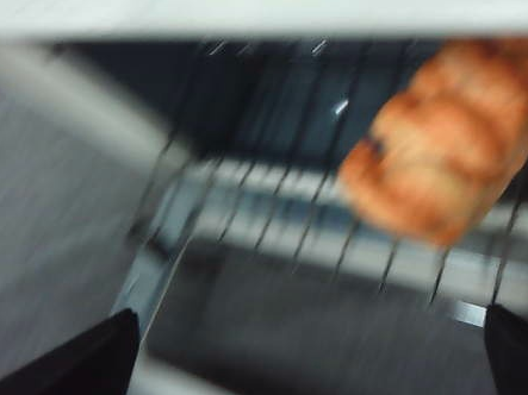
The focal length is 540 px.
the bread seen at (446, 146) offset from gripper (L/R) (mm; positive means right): 49
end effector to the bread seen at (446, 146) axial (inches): 3.4
